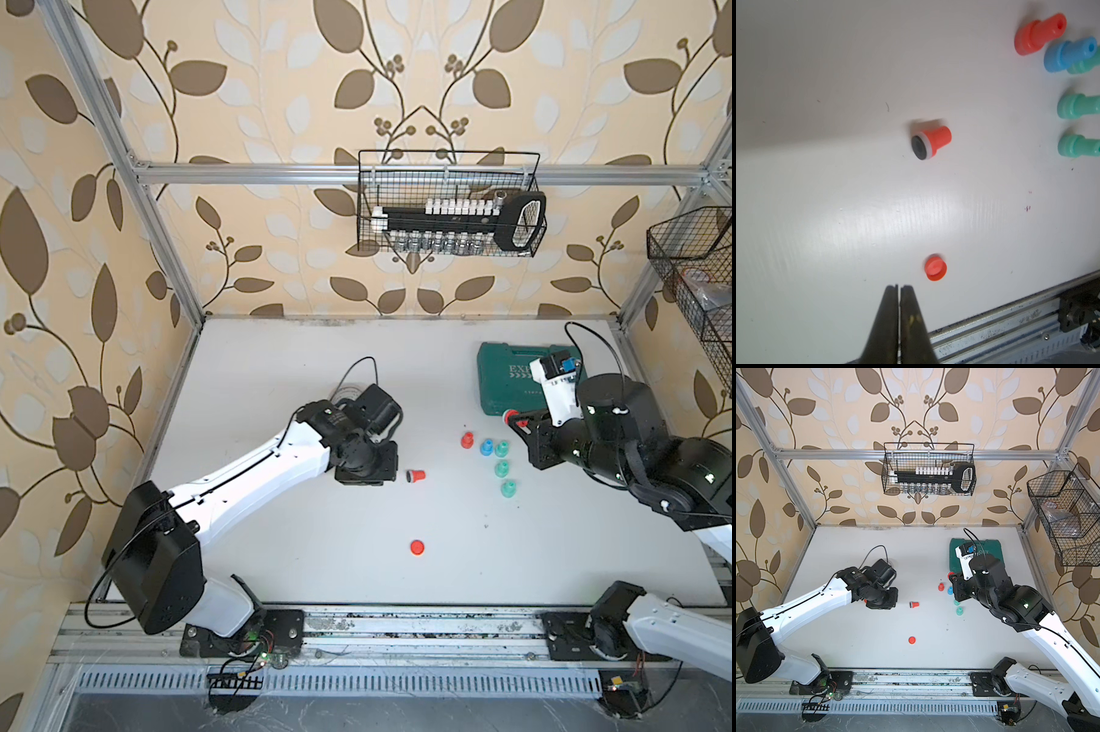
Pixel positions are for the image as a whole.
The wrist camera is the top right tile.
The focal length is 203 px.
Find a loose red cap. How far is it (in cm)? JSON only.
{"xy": [936, 268], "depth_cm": 24.5}
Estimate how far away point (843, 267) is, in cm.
21.5
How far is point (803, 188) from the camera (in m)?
0.187
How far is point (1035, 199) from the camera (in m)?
0.264
